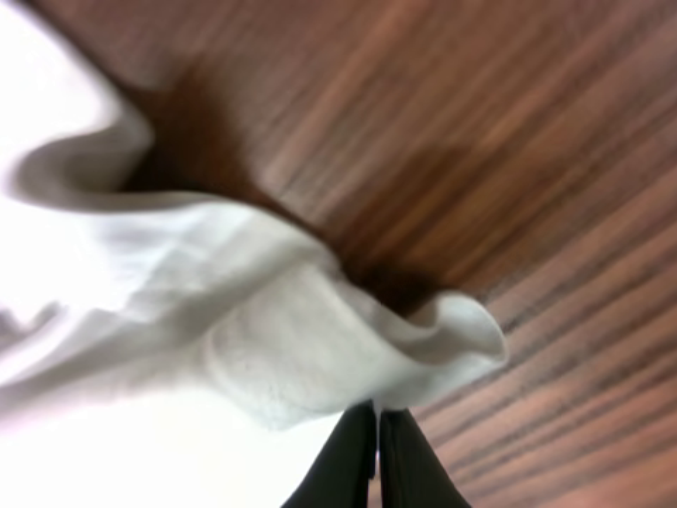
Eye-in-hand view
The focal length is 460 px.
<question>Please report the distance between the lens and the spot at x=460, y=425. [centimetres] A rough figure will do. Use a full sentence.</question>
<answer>The depth of the spot at x=460, y=425 is 11 cm.</answer>
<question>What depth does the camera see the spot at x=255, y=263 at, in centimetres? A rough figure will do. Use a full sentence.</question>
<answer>In camera coordinates, the spot at x=255, y=263 has a depth of 10 cm.</answer>
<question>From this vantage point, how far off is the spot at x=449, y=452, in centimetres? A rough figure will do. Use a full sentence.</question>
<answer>The spot at x=449, y=452 is at a depth of 11 cm.</answer>
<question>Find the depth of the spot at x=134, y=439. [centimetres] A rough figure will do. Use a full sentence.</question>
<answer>The distance from the camera to the spot at x=134, y=439 is 13 cm.</answer>
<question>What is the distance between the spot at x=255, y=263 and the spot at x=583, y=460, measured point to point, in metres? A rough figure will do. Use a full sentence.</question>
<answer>A string stretched from the spot at x=255, y=263 to the spot at x=583, y=460 would measure 0.09 m.</answer>
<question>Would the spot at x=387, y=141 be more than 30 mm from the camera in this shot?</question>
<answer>Yes</answer>
